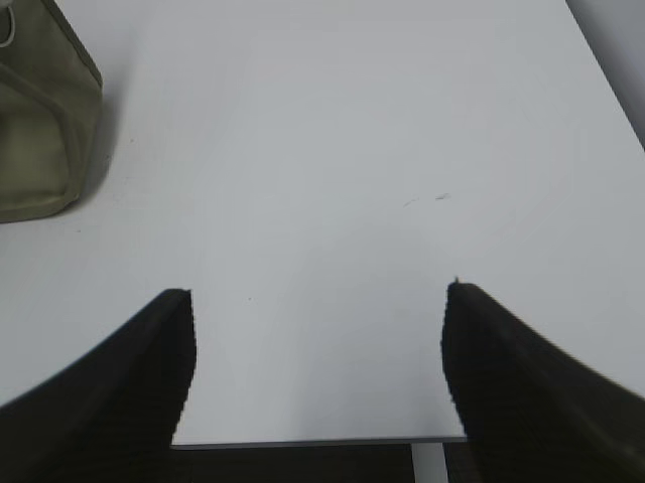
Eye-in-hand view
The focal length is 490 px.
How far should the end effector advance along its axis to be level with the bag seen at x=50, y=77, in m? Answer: 0.309 meters
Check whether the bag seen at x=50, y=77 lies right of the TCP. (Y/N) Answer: N
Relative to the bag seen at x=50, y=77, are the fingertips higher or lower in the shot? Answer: lower
